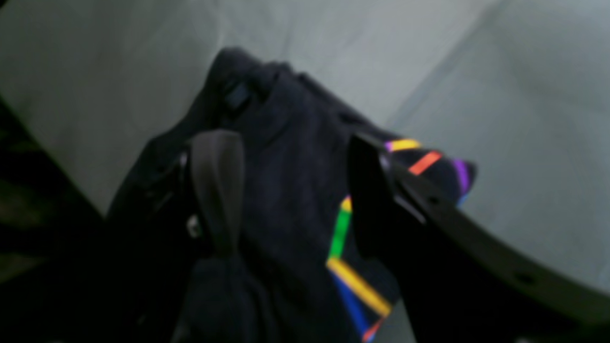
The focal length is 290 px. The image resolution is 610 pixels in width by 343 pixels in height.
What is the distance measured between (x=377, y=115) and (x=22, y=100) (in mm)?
341

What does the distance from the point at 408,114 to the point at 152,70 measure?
235mm

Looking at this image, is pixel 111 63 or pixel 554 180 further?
pixel 111 63

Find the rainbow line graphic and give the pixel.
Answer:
(340, 235)

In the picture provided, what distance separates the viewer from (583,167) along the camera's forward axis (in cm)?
22.6

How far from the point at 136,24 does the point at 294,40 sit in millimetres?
160

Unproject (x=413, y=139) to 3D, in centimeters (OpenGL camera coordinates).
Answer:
(8.7, 2.6, -24.0)

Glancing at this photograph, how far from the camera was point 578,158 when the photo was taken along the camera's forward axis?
8.98 inches

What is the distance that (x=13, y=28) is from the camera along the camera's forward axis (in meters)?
0.30

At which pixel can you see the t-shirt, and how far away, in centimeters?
(283, 161), 18.4 centimeters

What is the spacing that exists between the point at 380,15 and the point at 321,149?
0.16 m

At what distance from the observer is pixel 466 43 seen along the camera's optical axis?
10.14 inches

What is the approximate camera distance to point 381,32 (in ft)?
0.87

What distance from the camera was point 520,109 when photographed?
24.1 cm

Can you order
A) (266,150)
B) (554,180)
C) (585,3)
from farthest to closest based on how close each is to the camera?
(585,3) > (554,180) > (266,150)

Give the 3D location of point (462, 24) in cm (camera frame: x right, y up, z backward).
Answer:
(13.7, 12.8, -26.3)

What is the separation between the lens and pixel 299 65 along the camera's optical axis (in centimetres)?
26.3

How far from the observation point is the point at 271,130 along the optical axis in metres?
0.19
